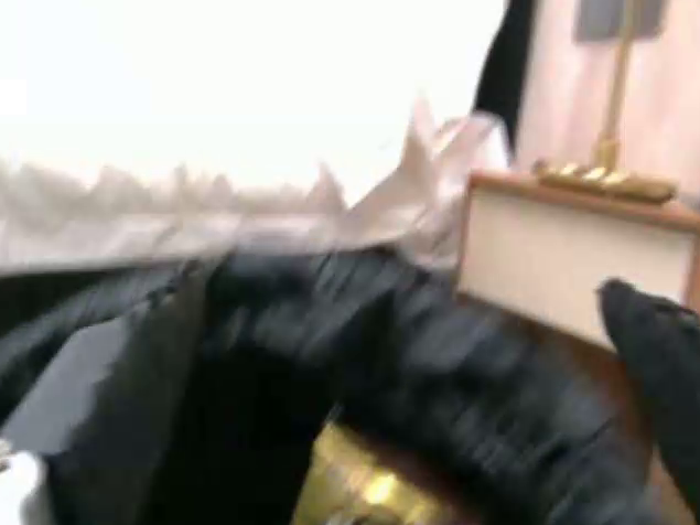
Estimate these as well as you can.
the spot at pixel (375, 482) distance from viewpoint = 22.1cm.
the spot at pixel (648, 43) compared to the spot at pixel (10, 276), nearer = The spot at pixel (10, 276).
distance from camera to the spot at pixel (79, 194) = 58.0cm.
Distance (the spot at pixel (648, 43), the spot at pixel (10, 276)) = 112.8cm.
